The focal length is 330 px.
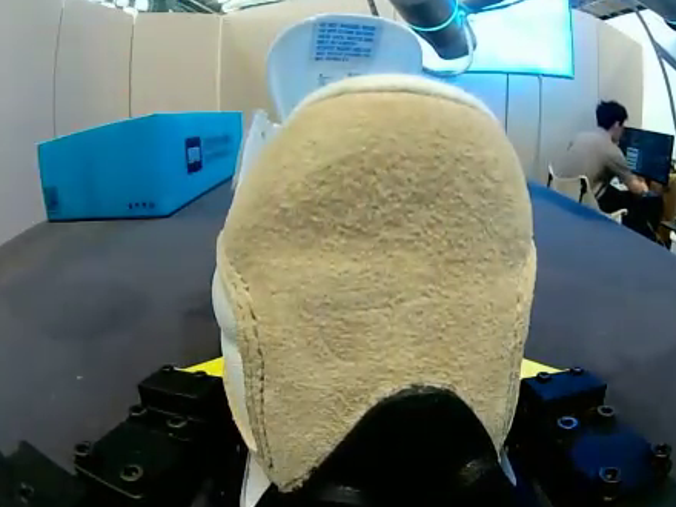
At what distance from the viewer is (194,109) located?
2383mm

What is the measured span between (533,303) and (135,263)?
0.340 meters

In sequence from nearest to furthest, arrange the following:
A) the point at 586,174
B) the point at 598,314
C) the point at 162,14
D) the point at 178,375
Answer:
1. the point at 178,375
2. the point at 598,314
3. the point at 586,174
4. the point at 162,14

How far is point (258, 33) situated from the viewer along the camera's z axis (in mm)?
2161

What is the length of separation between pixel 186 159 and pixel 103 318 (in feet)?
1.074

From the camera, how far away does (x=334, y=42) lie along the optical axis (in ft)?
0.443

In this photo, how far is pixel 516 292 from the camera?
2.23 inches

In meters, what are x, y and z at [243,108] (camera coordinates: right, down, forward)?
(-0.818, -1.189, 2.448)

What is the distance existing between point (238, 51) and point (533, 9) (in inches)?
88.67

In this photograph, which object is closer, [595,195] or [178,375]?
[178,375]

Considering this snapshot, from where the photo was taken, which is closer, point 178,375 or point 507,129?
point 178,375

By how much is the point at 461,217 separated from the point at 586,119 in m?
2.564

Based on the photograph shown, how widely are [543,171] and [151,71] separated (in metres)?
3.083

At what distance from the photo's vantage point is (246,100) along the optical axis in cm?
241.4

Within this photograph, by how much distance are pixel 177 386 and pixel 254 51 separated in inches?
110.81

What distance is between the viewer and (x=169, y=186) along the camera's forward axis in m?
0.406

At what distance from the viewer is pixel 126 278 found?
242 mm

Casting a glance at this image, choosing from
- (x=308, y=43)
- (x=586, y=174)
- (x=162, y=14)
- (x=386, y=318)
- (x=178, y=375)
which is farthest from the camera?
(x=162, y=14)

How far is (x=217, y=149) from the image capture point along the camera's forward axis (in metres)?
0.563

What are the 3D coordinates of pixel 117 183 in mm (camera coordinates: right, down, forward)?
(-323, -92, 385)

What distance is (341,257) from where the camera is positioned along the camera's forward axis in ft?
0.181

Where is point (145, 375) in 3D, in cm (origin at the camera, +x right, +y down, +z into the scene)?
(-10.5, 6.7, 14.4)

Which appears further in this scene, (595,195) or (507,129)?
(507,129)
